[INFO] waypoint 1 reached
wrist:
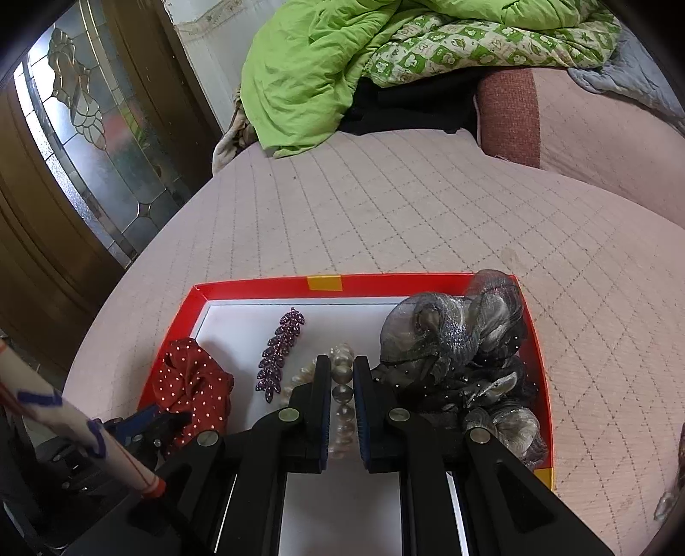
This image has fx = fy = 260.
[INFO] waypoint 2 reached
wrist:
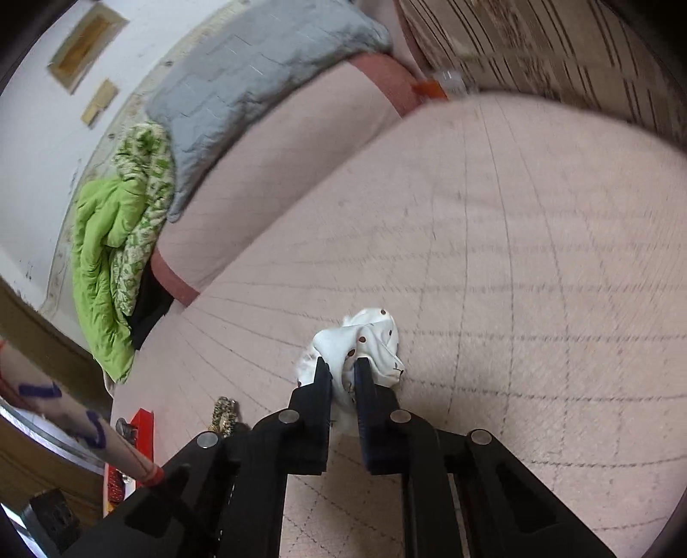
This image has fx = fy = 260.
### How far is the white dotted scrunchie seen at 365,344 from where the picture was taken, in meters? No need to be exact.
0.14 metres

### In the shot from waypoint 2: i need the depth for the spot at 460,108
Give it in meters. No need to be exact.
0.33 metres

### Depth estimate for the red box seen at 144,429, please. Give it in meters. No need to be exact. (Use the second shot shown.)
0.33 metres

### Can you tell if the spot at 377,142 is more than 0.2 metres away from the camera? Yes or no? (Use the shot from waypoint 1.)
yes

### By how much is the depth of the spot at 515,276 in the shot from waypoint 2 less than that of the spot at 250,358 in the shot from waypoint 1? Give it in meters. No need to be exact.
0.04 metres

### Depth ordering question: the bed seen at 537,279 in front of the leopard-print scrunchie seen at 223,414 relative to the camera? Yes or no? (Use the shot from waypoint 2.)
yes

